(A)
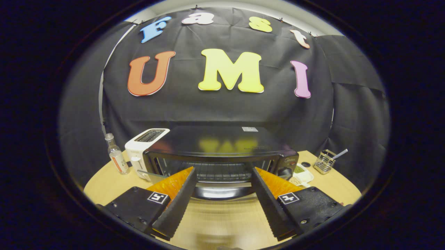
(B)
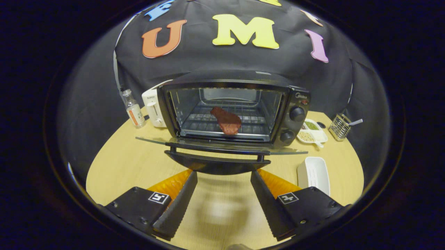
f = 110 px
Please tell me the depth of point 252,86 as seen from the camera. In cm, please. 19.3
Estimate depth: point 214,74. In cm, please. 27.0
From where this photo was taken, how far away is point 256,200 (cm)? 17.6
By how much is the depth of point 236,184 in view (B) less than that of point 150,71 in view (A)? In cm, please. 24.0
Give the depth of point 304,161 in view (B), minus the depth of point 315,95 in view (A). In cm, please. -38.4
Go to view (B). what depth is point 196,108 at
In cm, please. 39.9
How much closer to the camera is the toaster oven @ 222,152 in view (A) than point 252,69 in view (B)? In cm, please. 28.7
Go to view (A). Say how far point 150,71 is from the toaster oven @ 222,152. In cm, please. 65.2
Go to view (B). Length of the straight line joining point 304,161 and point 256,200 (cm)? 15.5
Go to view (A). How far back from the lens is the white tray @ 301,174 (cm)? 34.0
